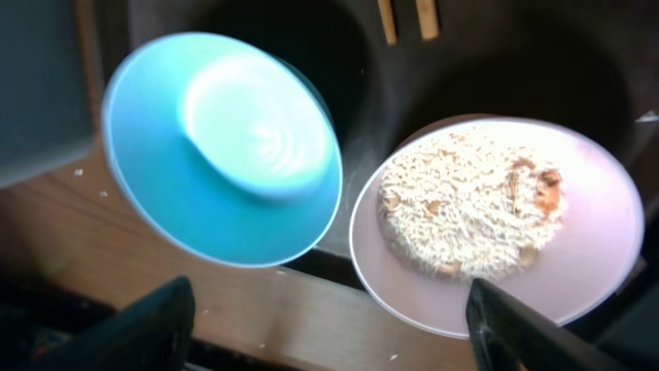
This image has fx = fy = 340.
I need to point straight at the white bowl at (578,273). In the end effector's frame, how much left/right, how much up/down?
12.1 cm to the right; 3.4 cm down.
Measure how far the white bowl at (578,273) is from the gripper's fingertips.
13.8 cm.
